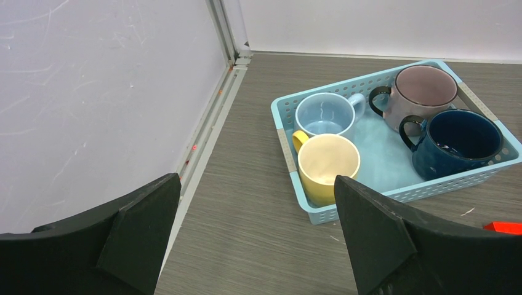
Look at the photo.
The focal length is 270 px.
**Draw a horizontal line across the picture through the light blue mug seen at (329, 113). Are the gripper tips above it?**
No.

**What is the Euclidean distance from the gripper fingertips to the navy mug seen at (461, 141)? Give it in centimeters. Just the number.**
39.5

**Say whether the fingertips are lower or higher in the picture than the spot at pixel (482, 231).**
Higher.

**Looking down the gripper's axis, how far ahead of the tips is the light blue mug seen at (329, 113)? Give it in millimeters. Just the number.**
251

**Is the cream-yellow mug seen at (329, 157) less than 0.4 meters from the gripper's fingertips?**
Yes.

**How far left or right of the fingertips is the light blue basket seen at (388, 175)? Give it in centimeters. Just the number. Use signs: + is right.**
+21.0

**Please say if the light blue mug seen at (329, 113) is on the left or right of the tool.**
right

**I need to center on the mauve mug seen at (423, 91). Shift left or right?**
right

